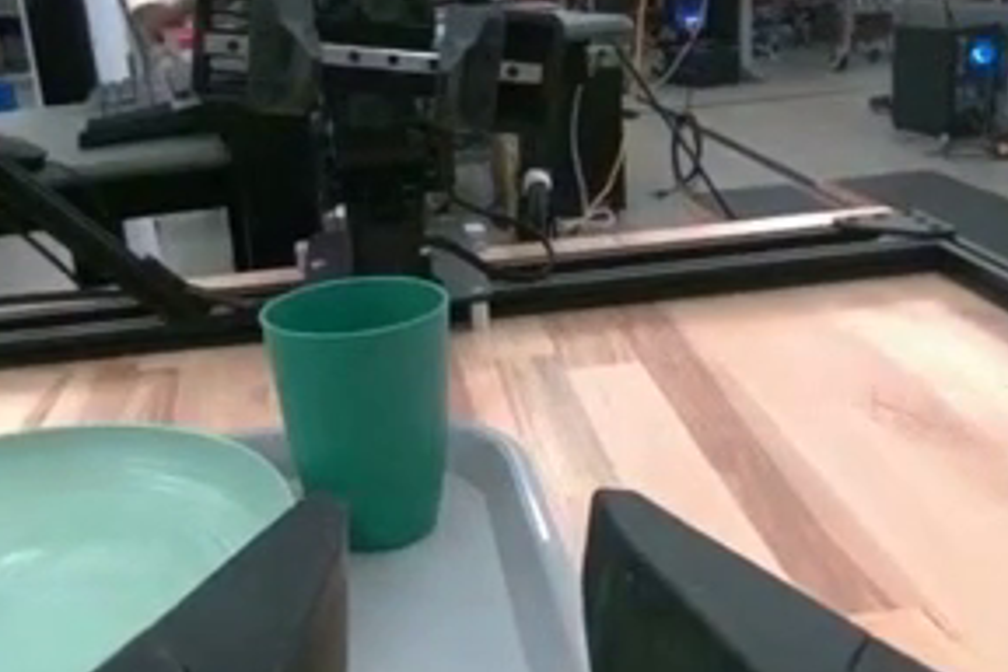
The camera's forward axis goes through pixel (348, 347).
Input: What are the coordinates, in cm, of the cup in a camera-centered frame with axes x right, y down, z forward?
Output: (-0.4, 0.0, 43.8)
